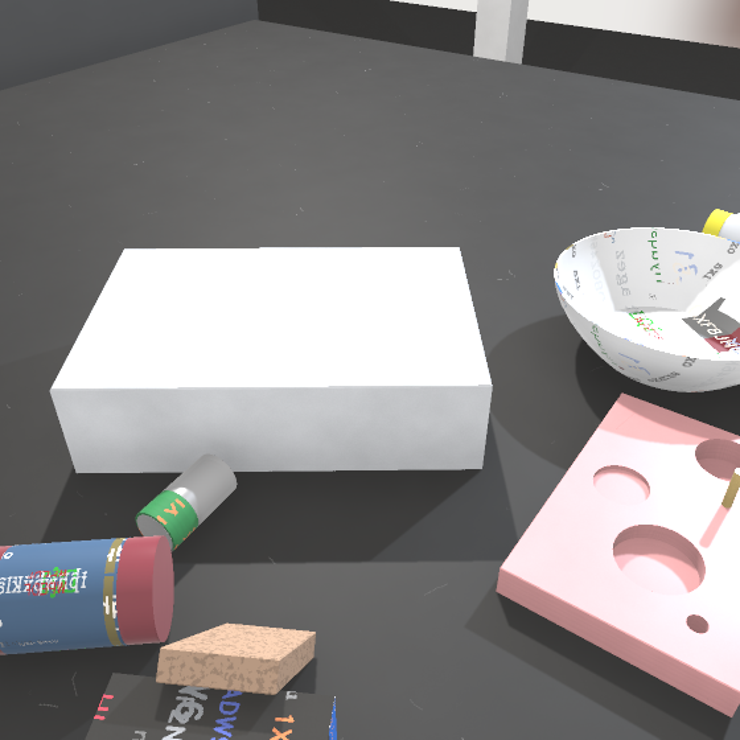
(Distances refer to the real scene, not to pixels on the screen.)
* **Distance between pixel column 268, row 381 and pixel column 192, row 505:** 3 in
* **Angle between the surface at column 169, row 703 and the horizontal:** 0 deg
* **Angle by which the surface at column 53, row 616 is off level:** 59 deg
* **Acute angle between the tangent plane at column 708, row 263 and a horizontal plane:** 58 deg
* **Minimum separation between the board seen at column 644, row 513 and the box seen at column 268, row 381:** 2 in
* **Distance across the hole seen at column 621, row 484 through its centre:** 1 in
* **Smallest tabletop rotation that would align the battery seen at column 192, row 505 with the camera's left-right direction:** 60 deg
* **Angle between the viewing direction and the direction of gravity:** 53 deg
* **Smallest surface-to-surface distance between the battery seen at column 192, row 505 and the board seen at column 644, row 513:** 6 in
